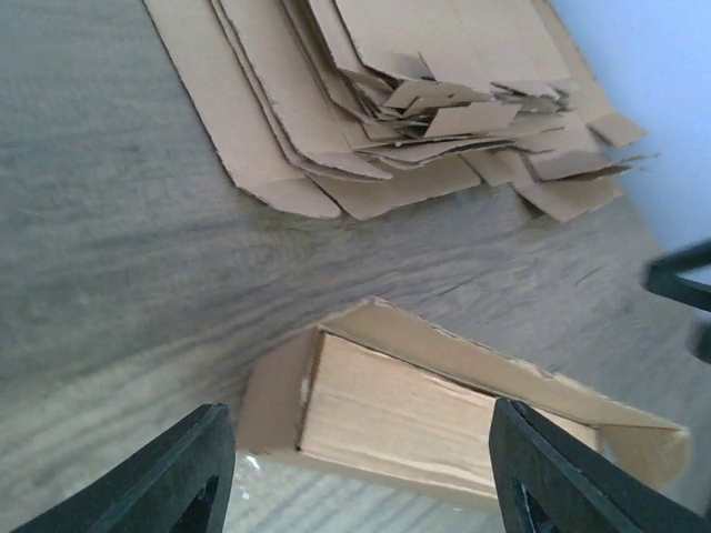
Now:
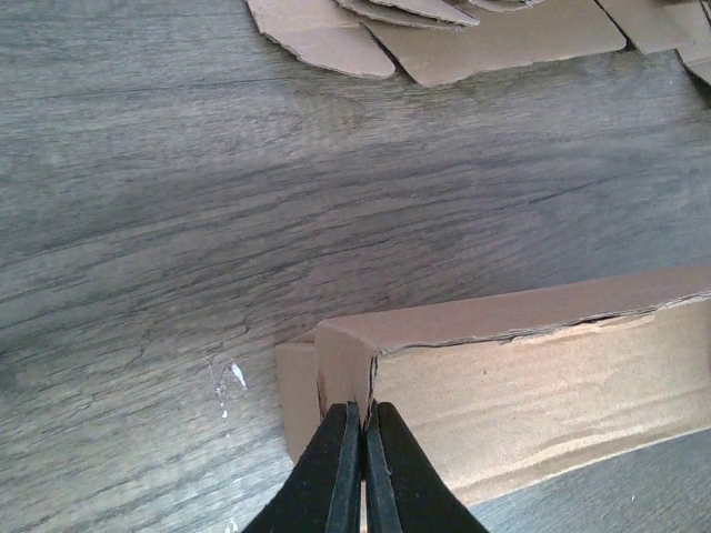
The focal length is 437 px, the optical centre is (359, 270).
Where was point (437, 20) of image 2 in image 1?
[364, 176]
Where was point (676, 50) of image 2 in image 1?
[510, 182]
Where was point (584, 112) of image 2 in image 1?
[462, 227]
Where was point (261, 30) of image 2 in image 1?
[237, 185]
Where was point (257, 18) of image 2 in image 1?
[233, 176]
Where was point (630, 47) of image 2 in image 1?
[483, 182]
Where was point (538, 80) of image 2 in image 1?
[429, 207]
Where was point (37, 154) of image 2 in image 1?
[67, 296]
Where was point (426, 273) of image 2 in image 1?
hidden
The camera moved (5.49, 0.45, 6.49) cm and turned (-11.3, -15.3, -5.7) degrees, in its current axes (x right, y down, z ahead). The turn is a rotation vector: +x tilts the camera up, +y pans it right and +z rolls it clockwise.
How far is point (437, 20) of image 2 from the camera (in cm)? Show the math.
In image 1: (364, 176)
Lens distortion: small
With the camera's turn undone = (364, 176) rotated by (11.3, 15.3, 5.7) degrees = (504, 81)
Shift in x = 504 − 437 = 67 px
Pixels from centre = 504 − 359 = 145 px
Depth = (focal length × move right − pixels from centre × move ahead) ÷ shift = (437 × 5.49 − 145 × 6.49) ÷ 67 = (2399.13 − 941.05) ÷ 67 = 1458.08 ÷ 67 = 21.8 cm
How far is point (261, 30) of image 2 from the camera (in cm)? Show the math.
In image 1: (237, 185)
Lens distortion: small
With the camera's turn undone = (237, 185) rotated by (11.3, 15.3, 5.7) degrees = (367, 89)
Shift in x = 367 − 261 = 106 px
Pixels from centre = 367 − 359 = 8 px
Depth = (focal length × move right − pixels from centre × move ahead) ÷ shift = (437 × 5.49 − 8 × 6.49) ÷ 106 = (2399.13 − 51.92) ÷ 106 = 2347.21 ÷ 106 = 22.1 cm
